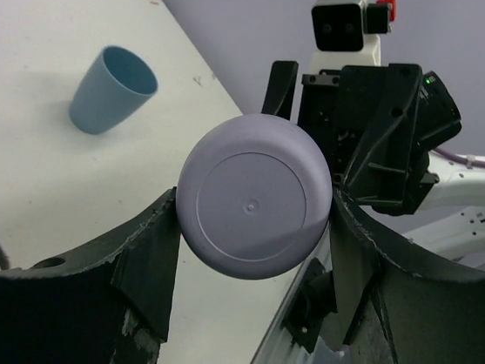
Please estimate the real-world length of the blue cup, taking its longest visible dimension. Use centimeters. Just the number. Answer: 11.9
